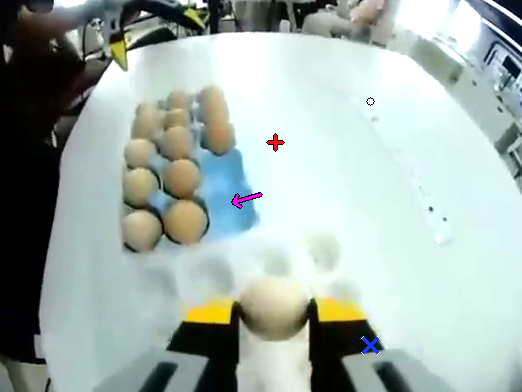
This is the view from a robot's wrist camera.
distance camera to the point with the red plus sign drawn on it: 0.302 meters
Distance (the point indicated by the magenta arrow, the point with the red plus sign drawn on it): 0.124 meters
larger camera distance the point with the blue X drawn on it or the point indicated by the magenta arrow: the point indicated by the magenta arrow
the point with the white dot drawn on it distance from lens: 0.400 meters
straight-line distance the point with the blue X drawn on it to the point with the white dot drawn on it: 0.467 meters
